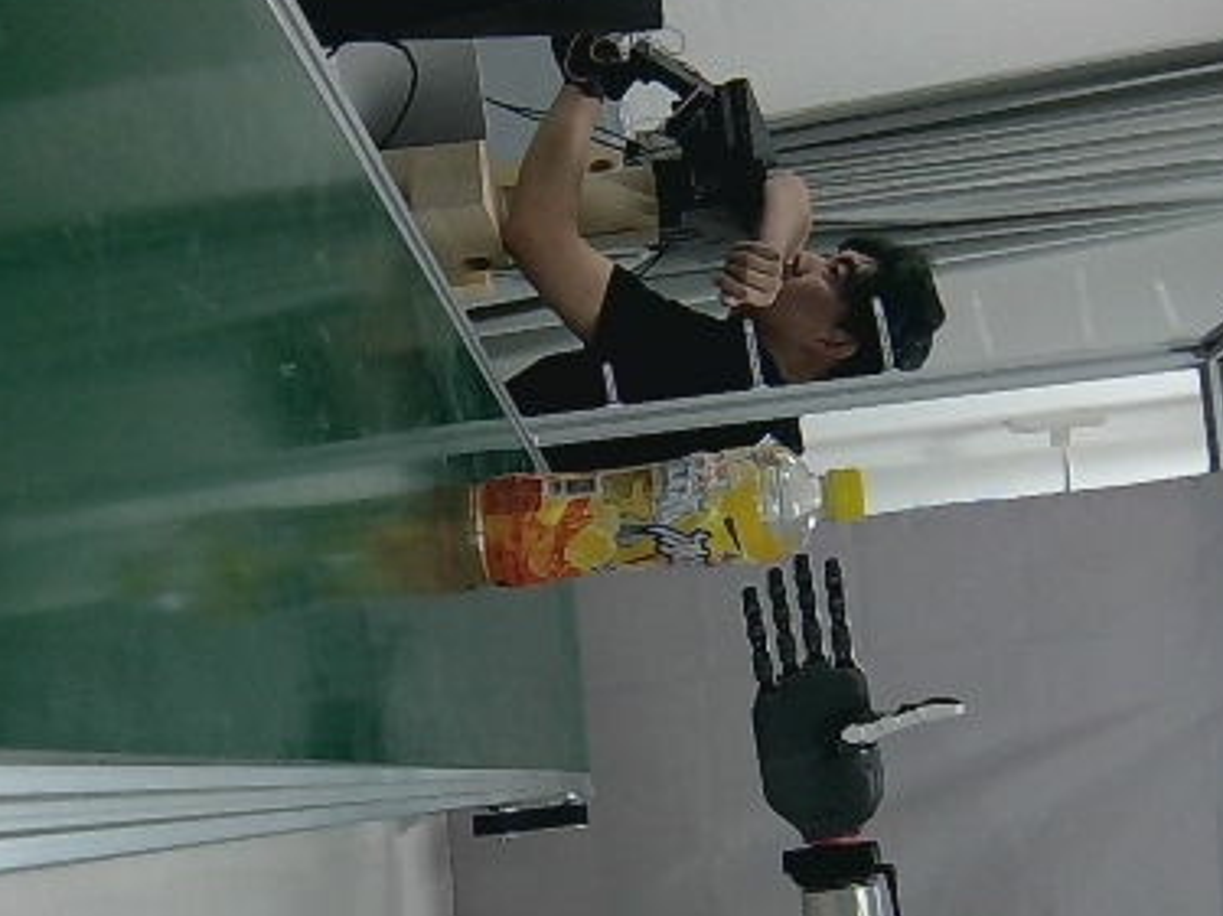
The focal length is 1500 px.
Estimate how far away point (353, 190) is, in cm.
59.6
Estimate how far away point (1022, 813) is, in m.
1.69
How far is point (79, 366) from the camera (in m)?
0.30
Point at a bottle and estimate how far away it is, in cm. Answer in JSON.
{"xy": [562, 516], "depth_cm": 90.2}
